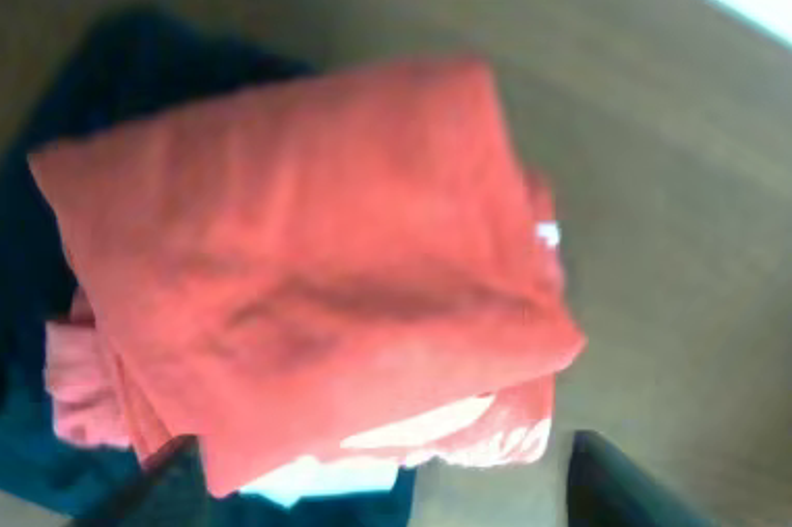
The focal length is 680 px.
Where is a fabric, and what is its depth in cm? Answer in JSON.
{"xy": [314, 268], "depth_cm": 30.5}
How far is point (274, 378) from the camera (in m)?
0.29
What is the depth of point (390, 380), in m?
0.32
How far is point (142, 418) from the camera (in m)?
0.30
